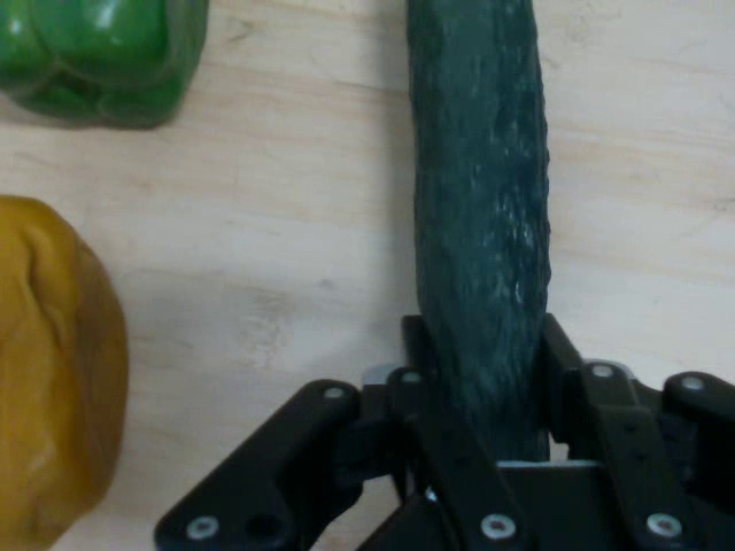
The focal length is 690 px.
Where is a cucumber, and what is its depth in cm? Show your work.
Pixel: (484, 272)
Endpoints: (416, 232), (548, 227)
Apparent size = sqrt((548 - 416)^2 + (232 - 227)^2) = 132 px
True size: about 3.4 cm
Distance = focal length * true size / apparent size = 690 * 3.4 / 132 = 17.8 cm
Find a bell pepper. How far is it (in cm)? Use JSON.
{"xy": [110, 62], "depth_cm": 19.2}
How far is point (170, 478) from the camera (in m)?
0.219
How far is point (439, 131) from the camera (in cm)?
17.9
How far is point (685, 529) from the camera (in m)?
0.093
